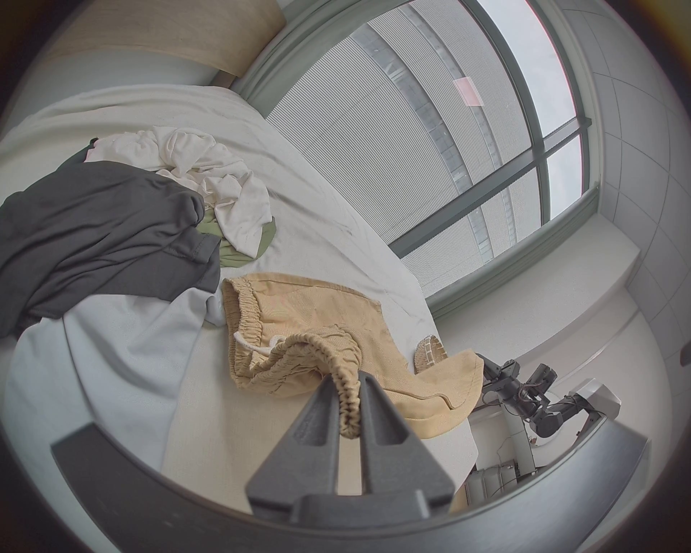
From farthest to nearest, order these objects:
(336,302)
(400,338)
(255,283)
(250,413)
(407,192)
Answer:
(407,192) > (400,338) > (336,302) > (255,283) > (250,413)

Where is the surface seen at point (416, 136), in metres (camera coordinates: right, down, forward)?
(0.472, -0.923, 0.997)

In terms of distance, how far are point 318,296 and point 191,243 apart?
0.24 m

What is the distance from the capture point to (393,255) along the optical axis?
52.94 inches

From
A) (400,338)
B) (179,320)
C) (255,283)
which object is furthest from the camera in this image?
(400,338)

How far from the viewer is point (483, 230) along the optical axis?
4.615 ft

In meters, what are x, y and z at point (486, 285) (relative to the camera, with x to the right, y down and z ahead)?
(1.501, 0.087, 1.677)

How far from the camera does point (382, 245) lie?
3.889 feet

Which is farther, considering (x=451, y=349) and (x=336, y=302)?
(x=451, y=349)

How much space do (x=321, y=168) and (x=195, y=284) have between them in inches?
45.04

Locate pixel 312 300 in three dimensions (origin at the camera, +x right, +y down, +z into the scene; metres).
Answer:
(-0.060, 0.044, 0.340)

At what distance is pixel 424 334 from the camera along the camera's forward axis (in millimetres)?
893

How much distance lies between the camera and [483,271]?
62.05 inches

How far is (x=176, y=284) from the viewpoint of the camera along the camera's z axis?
0.15m

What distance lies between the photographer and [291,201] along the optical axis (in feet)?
1.62

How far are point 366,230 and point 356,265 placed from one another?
0.49m

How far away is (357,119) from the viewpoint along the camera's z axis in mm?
907

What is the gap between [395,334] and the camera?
59.6 cm

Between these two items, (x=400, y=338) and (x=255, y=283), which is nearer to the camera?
(x=255, y=283)

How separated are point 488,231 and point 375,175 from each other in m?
1.18

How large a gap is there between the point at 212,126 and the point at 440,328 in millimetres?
2405

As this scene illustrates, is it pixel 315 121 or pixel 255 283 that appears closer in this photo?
pixel 255 283

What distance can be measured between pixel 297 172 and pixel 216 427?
0.79 metres
